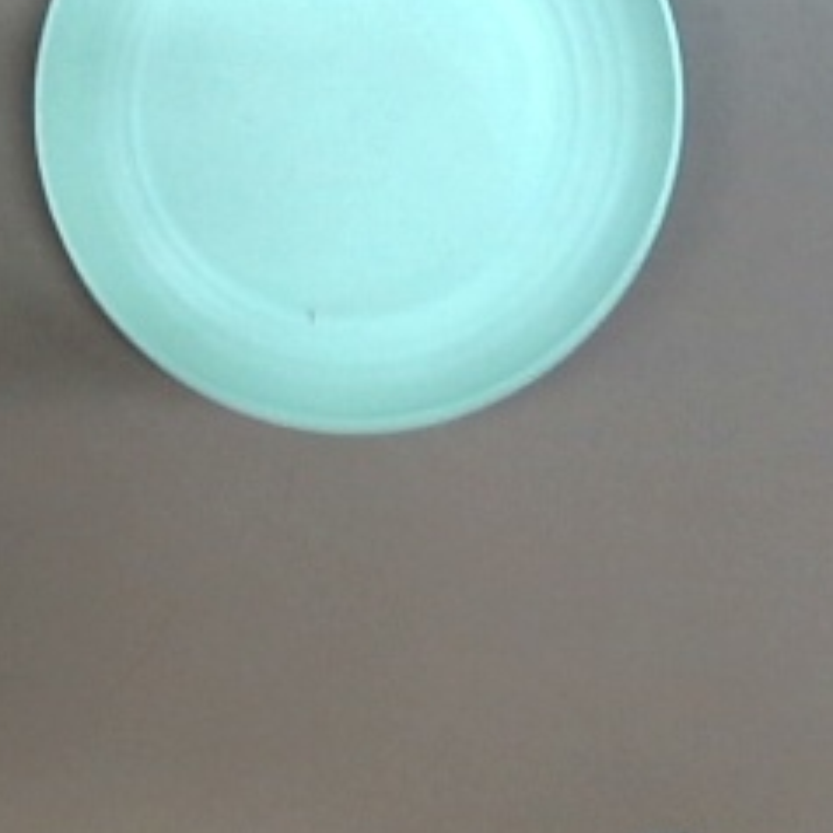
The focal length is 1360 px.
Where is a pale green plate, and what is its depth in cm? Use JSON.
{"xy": [358, 103], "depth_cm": 48.5}
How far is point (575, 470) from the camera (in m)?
0.531
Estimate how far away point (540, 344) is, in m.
0.500
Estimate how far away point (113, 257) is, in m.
0.491
